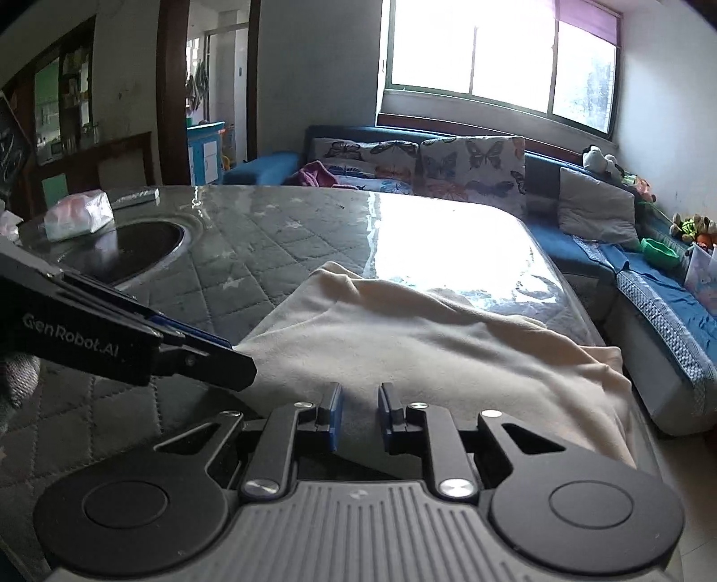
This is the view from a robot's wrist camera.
Say the depth of the point at [585, 280].
1. 128.4 centimetres
2. 58.7 centimetres
1. 128.4 centimetres
More than 20 centimetres between the camera and the round dark inset at [135, 250]?
1. No
2. Yes
2. Yes
What depth would a depth sensor at the camera report for the point at [380, 311]?
1. 46.1 centimetres
2. 84.5 centimetres
3. 25.2 centimetres
4. 13.8 centimetres
3. 25.2 centimetres
How much distance separates the camera from the point at [239, 126]?
1. 653.2 centimetres
2. 369.4 centimetres
2. 369.4 centimetres
Is the point at [136, 160] in front of the point at [621, 302], as seen from the camera?
1. Yes
2. No
2. No
Distance from camera: which is greater, the point at [283, 282] or the point at [293, 321]?
1. the point at [283, 282]
2. the point at [293, 321]
1. the point at [283, 282]
